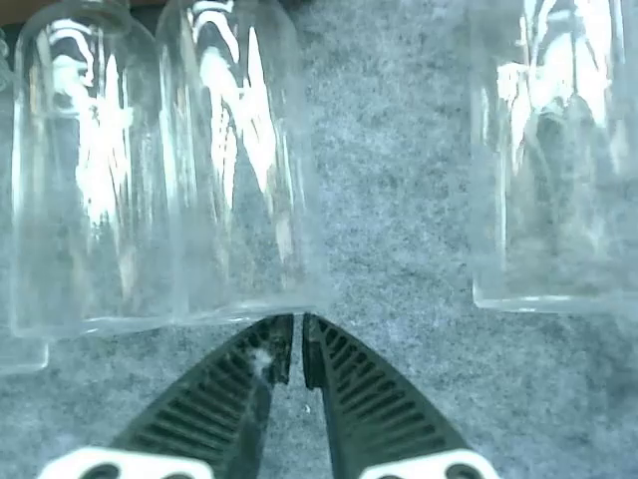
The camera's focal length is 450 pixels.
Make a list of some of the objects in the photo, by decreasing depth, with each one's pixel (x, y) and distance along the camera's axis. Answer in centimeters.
clear glass bottle: [94, 249], 14.7 cm
clear glass bottle: [17, 354], 14.3 cm
clear glass bottle: [555, 176], 13.9 cm

